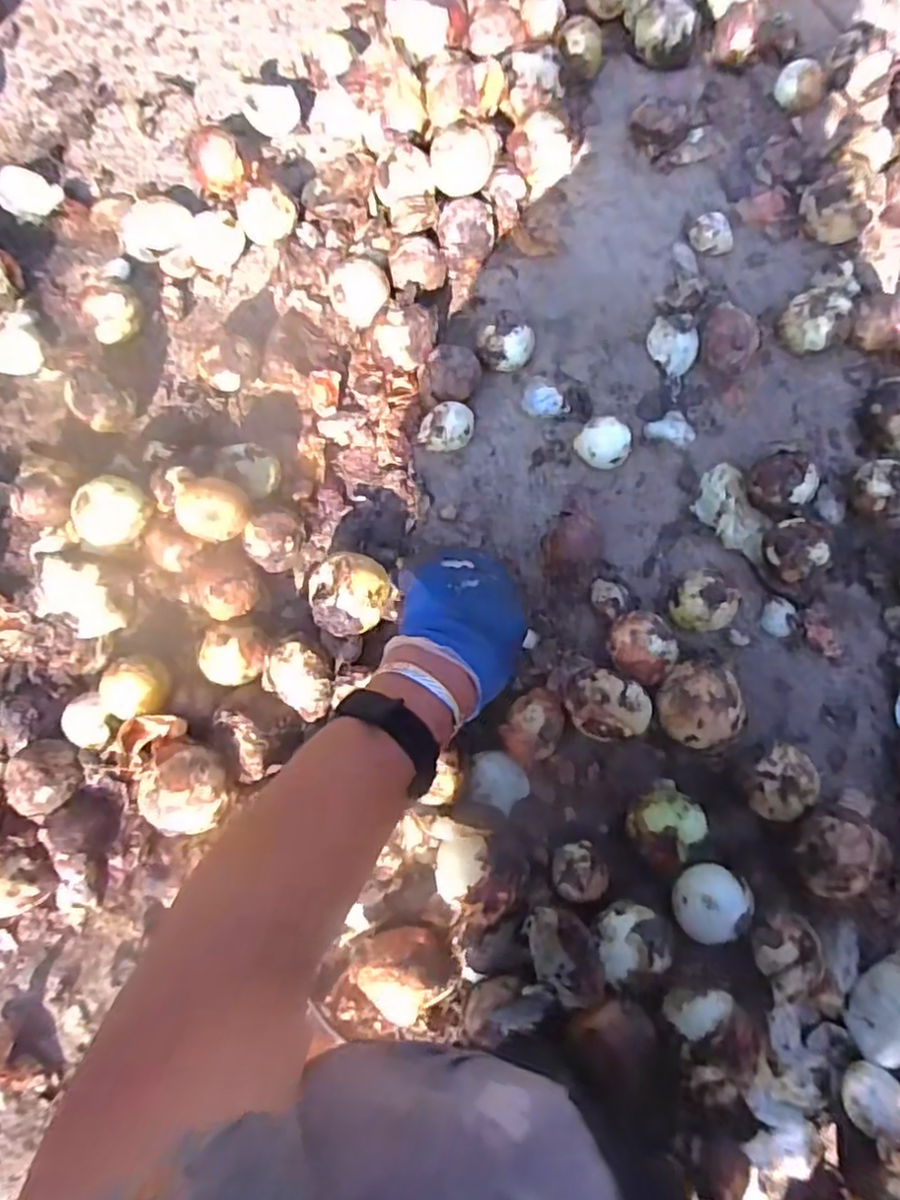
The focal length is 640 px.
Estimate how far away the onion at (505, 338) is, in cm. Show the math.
Opposite edges: (505, 311), (505, 373)
Physical size ≈ 6.0 cm
Size in pixels = 373 − 311 = 62 px
Distance from the camera = focal length × physical size / size in pixels = 640 × 6.0 / 62 = 61.9 cm
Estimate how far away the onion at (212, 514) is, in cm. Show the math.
Opposite edges: (173, 510), (251, 510)
Physical size ≈ 6.4 cm
Size in pixels = 251 − 173 = 78 px
Distance from the camera = focal length × physical size / size in pixels = 640 × 6.4 / 78 = 52.5 cm
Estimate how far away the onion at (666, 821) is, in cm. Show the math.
Opposite edges: (632, 803), (688, 859)
Physical size ≈ 6.5 cm
Size in pixels = √((688 − 632)² + (859 − 803)²) = 79 px
Distance from the camera = focal length × physical size / size in pixels = 640 × 6.5 / 79 = 52.7 cm
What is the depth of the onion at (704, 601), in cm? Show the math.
Opposite edges: (668, 601), (741, 601)
Physical size ≈ 6.4 cm
Size in pixels = 741 − 668 = 73 px
Distance from the camera = focal length × physical size / size in pixels = 640 × 6.4 / 73 = 56.1 cm
